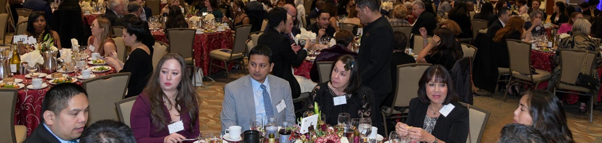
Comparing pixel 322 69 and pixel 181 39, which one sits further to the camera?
pixel 181 39

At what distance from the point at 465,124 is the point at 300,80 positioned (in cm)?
262

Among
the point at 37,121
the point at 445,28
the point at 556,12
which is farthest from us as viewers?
the point at 556,12

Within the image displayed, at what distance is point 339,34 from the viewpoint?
224 inches

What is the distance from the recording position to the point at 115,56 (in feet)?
17.6

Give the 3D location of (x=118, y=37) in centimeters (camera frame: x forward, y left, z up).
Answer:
(664, 204, 37)

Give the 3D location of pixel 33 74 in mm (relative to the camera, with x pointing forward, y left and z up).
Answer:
(4887, 2205, -23)

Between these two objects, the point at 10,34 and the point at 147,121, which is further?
the point at 10,34

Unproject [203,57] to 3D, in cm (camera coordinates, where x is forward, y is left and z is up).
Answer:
(822, 136, 19)

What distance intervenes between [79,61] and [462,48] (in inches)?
153

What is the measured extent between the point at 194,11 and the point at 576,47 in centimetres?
616

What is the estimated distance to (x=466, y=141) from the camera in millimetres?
3566

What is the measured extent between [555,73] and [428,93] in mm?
3596

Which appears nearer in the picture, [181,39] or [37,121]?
[37,121]

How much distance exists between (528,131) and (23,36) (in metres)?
5.15

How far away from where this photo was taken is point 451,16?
9891 mm

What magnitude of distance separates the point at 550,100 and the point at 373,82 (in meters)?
1.77

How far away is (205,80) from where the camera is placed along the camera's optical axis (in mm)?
8219

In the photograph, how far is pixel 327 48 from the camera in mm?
5750

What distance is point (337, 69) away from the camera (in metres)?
3.91

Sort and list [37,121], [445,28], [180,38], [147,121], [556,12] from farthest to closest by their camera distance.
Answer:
[556,12] → [180,38] → [445,28] → [37,121] → [147,121]

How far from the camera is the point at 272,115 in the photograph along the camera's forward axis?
3836mm

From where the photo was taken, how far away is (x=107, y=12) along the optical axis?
27.6ft
